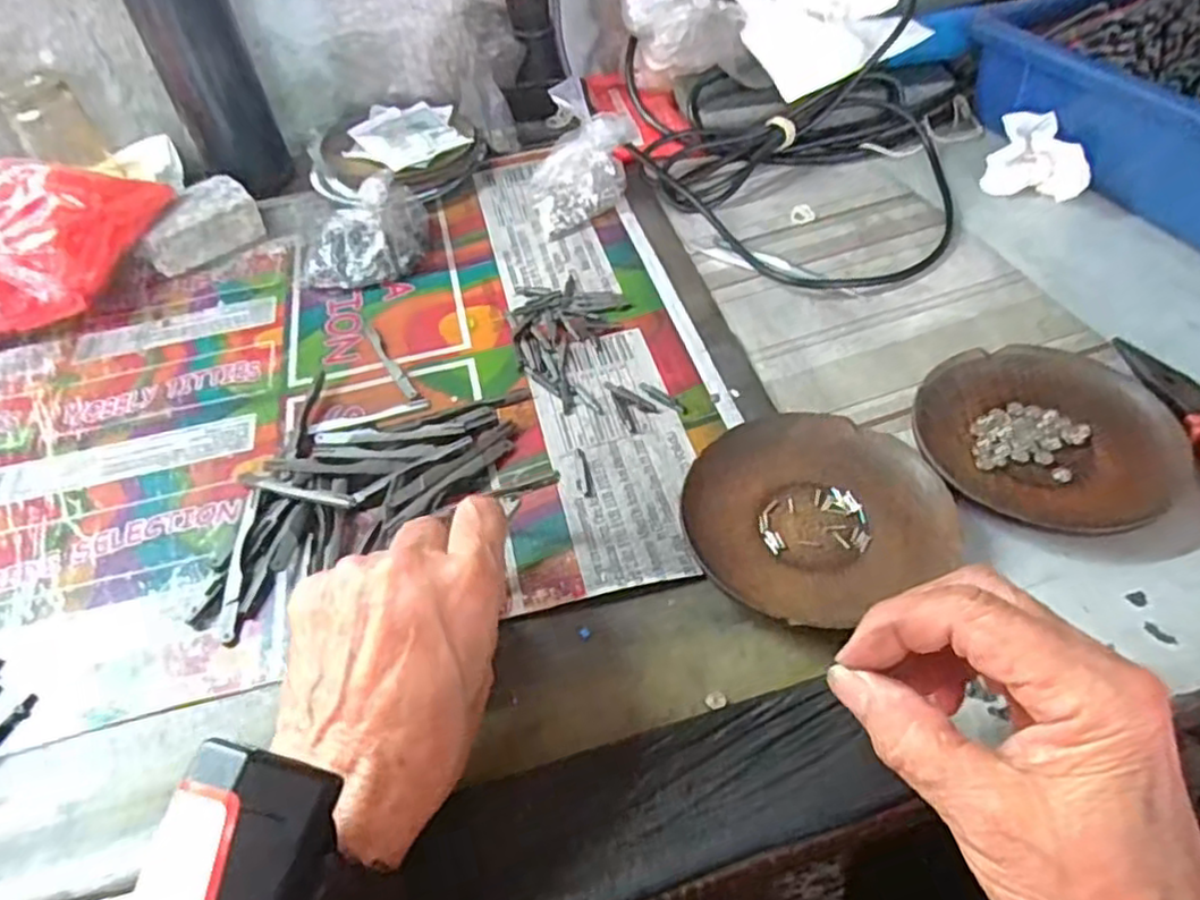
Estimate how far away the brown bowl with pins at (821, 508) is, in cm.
34.8
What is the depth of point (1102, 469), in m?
0.363
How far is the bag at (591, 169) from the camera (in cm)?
53.0
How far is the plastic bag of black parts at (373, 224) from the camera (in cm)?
51.0
